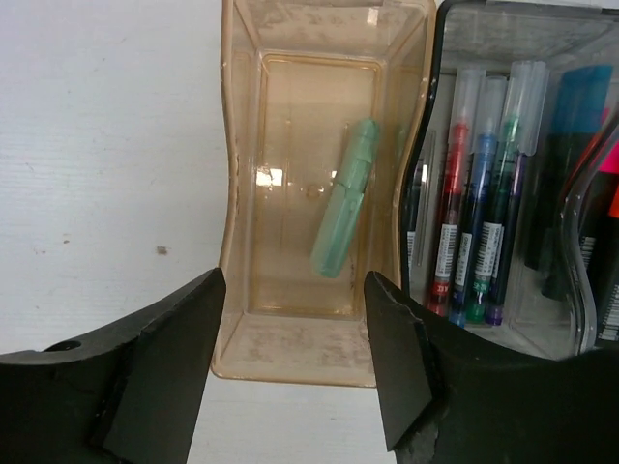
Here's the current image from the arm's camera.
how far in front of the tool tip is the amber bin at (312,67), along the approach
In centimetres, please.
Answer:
11.8
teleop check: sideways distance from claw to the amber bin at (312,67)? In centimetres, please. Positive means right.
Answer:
0.7
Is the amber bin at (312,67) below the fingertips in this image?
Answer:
no
